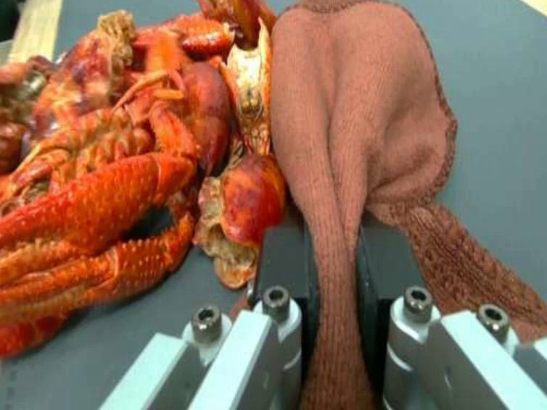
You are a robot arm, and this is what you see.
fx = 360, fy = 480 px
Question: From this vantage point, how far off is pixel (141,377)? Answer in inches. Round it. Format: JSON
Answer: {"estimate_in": 3}

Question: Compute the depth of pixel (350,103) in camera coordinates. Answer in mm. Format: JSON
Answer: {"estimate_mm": 128}

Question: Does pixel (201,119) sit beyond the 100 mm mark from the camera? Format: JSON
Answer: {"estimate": true}

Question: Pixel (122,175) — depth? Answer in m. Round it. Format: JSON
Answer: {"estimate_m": 0.14}

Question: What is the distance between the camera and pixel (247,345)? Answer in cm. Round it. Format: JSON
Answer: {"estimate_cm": 7}

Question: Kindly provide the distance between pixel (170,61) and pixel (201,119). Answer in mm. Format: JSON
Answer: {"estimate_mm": 29}

